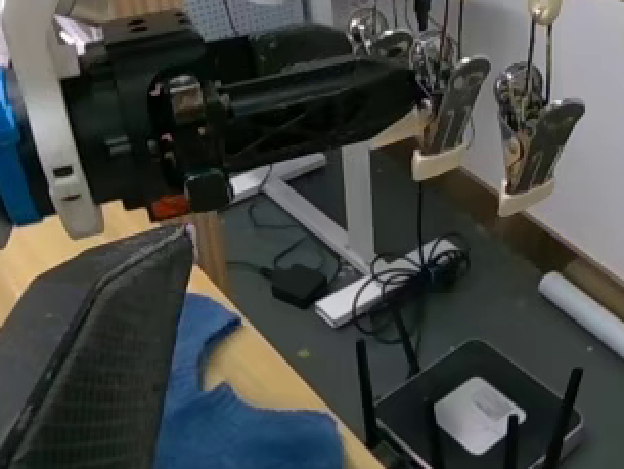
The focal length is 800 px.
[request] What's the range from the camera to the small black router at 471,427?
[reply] about 47.7 in
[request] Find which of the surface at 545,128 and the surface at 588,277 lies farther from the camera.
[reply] the surface at 588,277
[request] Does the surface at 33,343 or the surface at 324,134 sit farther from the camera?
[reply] the surface at 324,134
